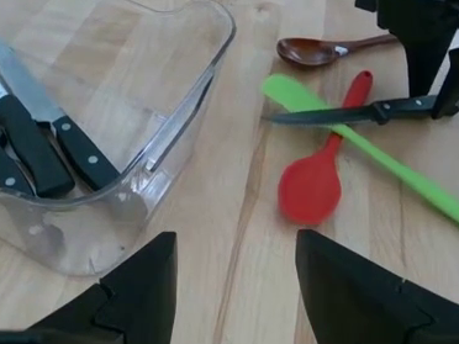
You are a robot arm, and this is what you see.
To align with the stationary gripper, must the red spoon at 317,170 move right? Return JSON.
=> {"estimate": false}
Horizontally, is the green spatula at 379,157 on the left of the gripper? Return JSON.
=> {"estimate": false}
